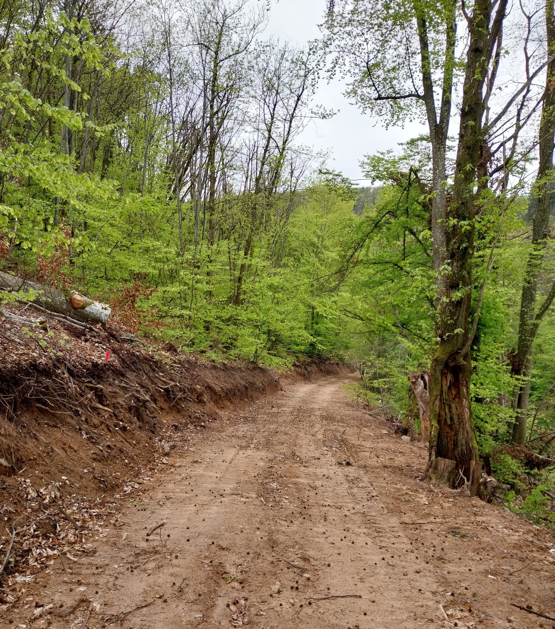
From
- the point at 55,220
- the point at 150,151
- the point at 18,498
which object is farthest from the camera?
the point at 150,151

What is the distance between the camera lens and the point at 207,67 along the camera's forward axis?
42.9 ft

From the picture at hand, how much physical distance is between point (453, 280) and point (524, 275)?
4.72m

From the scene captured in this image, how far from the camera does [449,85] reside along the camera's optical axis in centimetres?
682

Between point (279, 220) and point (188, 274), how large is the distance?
12.0m

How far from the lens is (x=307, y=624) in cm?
277

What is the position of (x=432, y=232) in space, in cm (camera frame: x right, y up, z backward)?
(288, 154, -681)

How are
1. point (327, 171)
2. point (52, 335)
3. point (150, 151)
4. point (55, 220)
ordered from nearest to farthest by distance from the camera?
point (52, 335) → point (327, 171) → point (55, 220) → point (150, 151)

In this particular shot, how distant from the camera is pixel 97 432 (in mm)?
5828

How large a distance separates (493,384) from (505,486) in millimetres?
2453

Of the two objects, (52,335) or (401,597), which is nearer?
(401,597)

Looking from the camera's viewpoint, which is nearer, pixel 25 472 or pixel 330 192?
pixel 25 472

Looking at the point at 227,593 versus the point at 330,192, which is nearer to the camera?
the point at 227,593

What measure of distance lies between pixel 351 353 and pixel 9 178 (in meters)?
22.0

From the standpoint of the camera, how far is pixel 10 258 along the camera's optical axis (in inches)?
416

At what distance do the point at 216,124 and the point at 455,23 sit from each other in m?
9.26

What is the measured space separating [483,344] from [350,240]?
14.4 ft

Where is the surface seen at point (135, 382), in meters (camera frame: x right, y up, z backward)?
(-3.10, -1.49, -8.01)

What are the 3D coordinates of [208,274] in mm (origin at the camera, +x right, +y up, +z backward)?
(-2718, 1582, -14391)

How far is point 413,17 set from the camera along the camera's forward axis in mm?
6906

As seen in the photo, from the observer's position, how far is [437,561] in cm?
374

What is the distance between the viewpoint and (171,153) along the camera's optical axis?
48.5 ft

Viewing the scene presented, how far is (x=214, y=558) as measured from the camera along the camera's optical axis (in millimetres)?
3596
